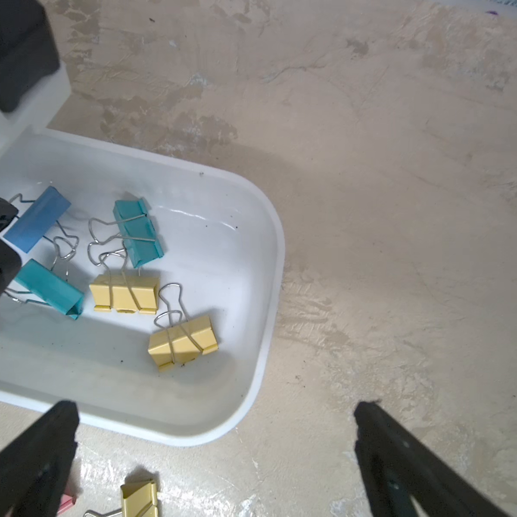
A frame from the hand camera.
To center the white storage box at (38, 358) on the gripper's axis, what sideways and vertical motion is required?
left by 14.8 centimetres, down by 8.9 centimetres
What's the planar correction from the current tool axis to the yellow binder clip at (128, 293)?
left by 7.4 centimetres, down by 4.3 centimetres
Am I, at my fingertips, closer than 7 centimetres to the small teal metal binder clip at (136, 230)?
no
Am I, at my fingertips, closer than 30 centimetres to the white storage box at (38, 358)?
yes
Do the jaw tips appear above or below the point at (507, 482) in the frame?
above
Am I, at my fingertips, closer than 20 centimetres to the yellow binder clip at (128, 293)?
yes
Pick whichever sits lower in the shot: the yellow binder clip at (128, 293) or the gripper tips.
the gripper tips
